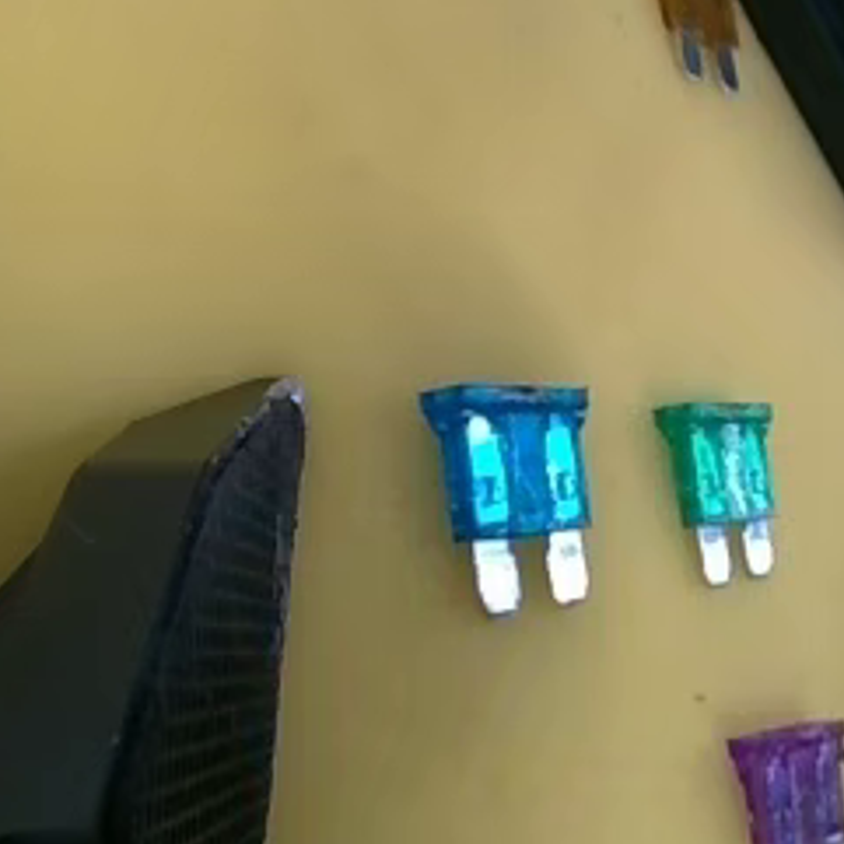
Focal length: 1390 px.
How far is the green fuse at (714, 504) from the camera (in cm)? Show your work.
Real span: about 1.8 cm
Endpoints: (714, 404), (714, 583)
Apparent span = 583 - 404 = 179 px
Depth = focal length * real span / apparent span = 1390 * 1.8 / 179 = 14.0 cm
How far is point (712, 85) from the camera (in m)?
0.175
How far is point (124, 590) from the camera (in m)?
0.064
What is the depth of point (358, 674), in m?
0.095
